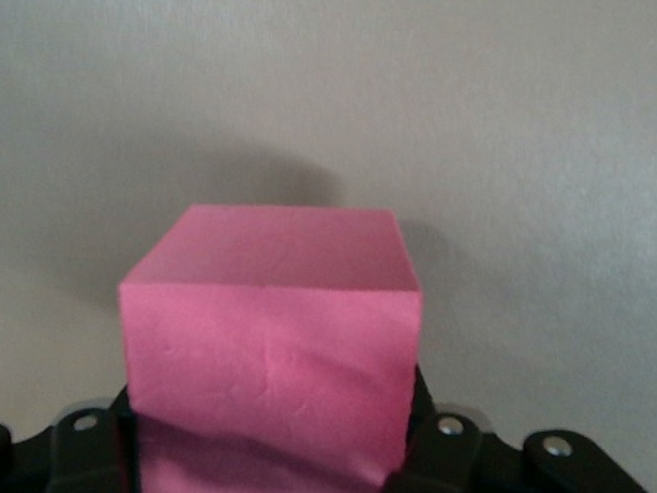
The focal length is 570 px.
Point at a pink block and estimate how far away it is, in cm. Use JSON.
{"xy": [271, 318], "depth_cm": 11.0}
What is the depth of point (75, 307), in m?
0.208
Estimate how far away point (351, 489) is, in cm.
11.8
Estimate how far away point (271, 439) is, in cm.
11.6
